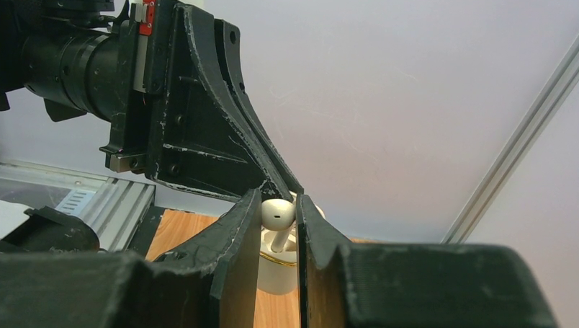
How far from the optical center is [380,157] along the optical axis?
652 millimetres

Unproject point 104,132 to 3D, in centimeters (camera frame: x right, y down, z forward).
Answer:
(-34.5, -5.9, 57.5)

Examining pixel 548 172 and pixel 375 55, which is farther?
pixel 548 172

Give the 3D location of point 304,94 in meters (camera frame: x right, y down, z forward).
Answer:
(0.028, -0.129, 0.575)

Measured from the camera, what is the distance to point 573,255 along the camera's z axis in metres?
0.533

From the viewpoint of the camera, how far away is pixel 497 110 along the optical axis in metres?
0.625

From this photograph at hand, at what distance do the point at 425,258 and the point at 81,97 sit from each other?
221 millimetres

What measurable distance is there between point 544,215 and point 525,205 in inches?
1.72

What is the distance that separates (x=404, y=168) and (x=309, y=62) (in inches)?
12.21

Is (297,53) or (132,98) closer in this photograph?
(132,98)

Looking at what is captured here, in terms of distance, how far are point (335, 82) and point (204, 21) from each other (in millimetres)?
433

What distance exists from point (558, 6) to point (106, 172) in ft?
2.932

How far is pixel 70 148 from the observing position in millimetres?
583

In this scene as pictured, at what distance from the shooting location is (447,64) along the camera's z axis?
572 millimetres

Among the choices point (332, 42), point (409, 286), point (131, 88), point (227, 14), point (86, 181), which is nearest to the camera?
point (409, 286)

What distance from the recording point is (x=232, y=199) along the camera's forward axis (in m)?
0.177

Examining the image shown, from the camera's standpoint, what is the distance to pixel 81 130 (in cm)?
56.9

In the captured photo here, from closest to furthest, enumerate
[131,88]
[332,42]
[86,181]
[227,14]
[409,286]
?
[409,286]
[131,88]
[227,14]
[332,42]
[86,181]

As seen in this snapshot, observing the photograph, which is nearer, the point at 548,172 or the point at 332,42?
the point at 332,42

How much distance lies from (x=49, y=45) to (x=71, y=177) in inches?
18.82

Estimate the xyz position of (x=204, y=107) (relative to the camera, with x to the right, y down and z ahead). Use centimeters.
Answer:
(-4.8, -3.2, 17.5)

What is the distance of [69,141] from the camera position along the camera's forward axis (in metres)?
0.576

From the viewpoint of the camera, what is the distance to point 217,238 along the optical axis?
0.089 metres
